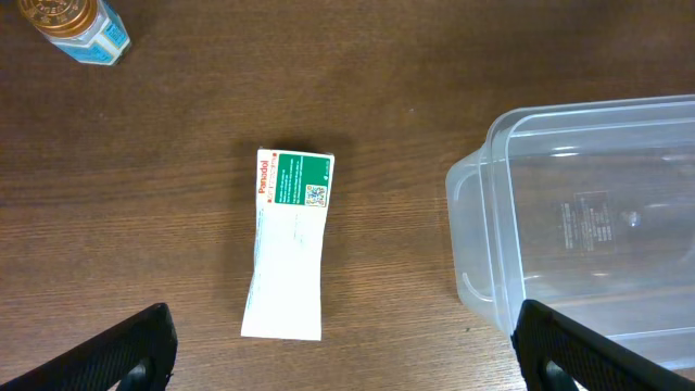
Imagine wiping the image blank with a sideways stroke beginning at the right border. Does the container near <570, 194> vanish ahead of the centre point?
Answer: Yes
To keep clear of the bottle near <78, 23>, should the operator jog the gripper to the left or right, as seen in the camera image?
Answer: Right
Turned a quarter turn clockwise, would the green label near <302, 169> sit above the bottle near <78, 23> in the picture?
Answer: No
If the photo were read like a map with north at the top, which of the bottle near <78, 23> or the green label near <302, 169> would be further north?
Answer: The bottle
